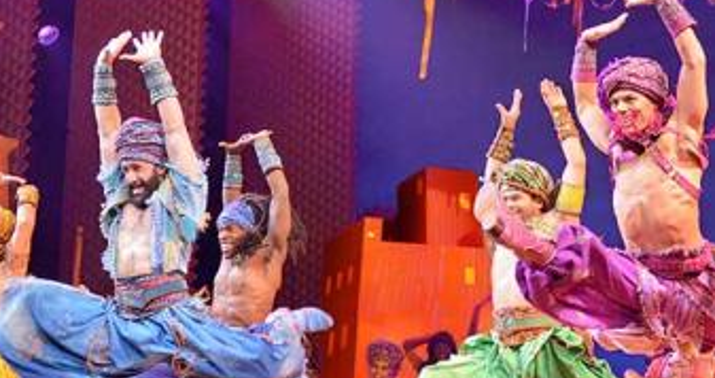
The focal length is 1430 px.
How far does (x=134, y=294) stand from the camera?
16.2ft

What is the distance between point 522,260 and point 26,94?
19.3 ft

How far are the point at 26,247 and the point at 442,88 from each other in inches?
217

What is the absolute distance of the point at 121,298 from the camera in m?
4.95

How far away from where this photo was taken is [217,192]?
34.6 feet

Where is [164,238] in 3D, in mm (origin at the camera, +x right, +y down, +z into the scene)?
(-671, 176, 5084)

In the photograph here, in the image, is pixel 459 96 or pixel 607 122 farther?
pixel 459 96

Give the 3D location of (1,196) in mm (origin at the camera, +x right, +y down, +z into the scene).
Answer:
(-2107, 50, 8759)

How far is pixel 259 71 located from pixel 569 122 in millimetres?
5776

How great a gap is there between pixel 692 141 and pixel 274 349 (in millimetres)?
1577

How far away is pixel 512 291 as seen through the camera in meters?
5.77

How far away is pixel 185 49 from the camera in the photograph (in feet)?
32.9

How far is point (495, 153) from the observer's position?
17.6ft

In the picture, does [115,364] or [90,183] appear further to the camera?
[90,183]

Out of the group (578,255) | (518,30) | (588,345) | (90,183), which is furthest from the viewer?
(518,30)

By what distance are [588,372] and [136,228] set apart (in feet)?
5.45

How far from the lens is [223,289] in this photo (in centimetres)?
646

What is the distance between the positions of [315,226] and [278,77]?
44.2 inches

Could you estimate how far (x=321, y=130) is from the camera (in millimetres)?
10536

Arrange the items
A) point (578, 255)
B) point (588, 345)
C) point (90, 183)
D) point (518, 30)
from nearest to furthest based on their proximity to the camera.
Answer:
point (578, 255)
point (588, 345)
point (90, 183)
point (518, 30)

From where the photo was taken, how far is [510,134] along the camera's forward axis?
5.45 metres

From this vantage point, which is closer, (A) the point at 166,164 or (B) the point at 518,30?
(A) the point at 166,164

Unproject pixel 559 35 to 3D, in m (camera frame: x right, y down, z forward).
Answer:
(1.64, -1.25, 11.58)
